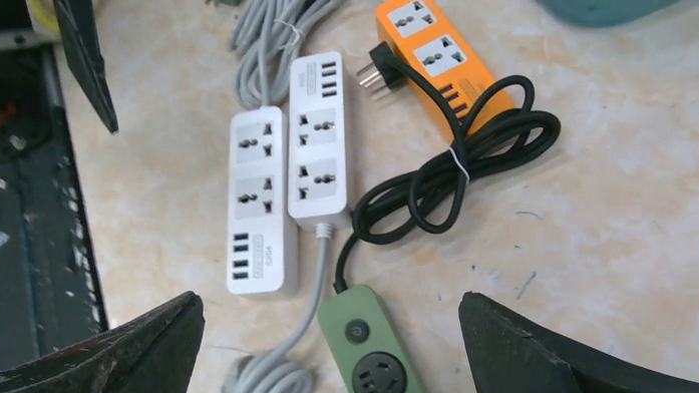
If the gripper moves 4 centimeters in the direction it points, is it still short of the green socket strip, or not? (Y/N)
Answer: N
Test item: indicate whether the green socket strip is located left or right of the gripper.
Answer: Right
